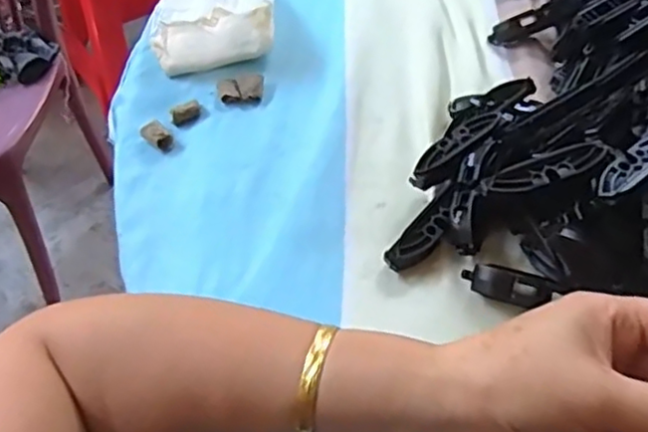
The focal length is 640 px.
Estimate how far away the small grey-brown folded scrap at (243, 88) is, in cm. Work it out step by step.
Edges: (216, 89), (263, 88)
Physical span ~ 3.8 cm
Span in pixels = sqrt((263 - 216)**2 + (89 - 88)**2) = 47 px
Distance from the camera = focal length * physical span / span in pixels = 640 * 3.8 / 47 = 51.7 cm
